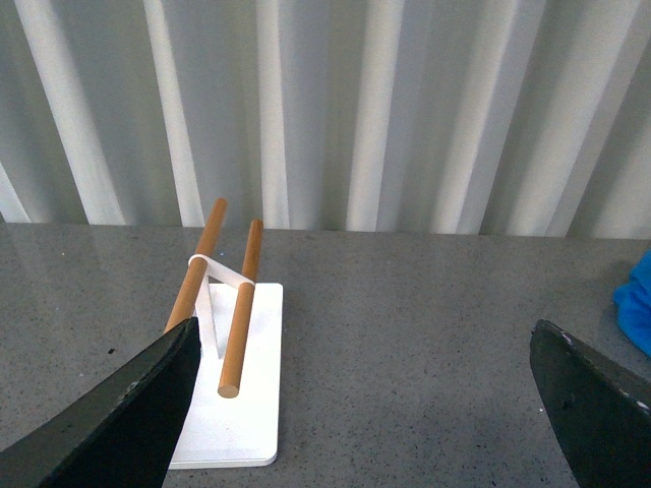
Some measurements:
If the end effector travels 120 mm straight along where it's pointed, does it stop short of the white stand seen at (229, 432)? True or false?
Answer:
True
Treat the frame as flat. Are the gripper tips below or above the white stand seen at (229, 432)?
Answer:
Above
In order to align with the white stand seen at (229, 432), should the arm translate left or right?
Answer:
left
